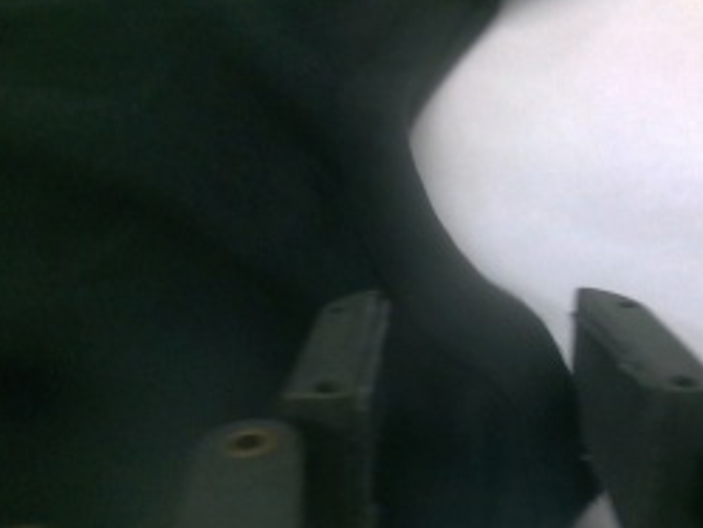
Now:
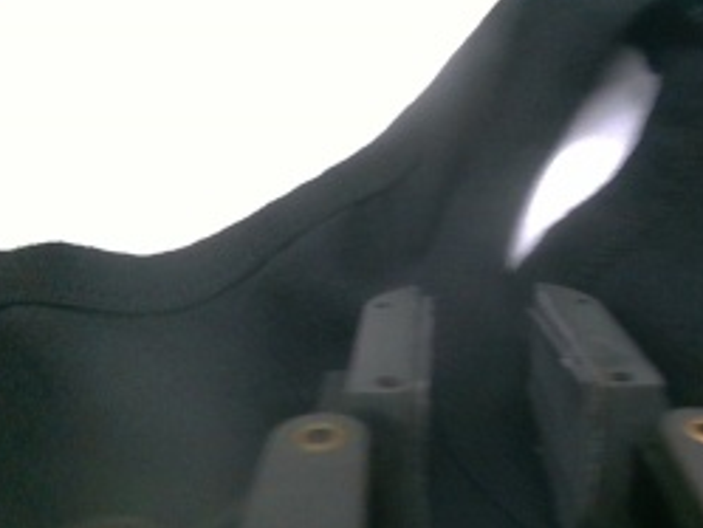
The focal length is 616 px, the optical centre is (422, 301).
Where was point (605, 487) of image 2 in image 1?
on the gripper
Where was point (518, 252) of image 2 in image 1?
moved
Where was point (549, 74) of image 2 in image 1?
out of view
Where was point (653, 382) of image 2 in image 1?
on the gripper
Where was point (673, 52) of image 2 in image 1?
out of view
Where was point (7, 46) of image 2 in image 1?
out of view
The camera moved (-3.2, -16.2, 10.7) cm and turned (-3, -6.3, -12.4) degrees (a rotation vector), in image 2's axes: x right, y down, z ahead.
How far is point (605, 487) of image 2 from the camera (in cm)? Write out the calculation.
In image 1: it moves with the camera, so can't triangulate
Depth ≈ 7.5 cm
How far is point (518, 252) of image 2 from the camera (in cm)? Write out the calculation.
In image 1: it moved, so can't triangulate
Depth ≈ 12.1 cm
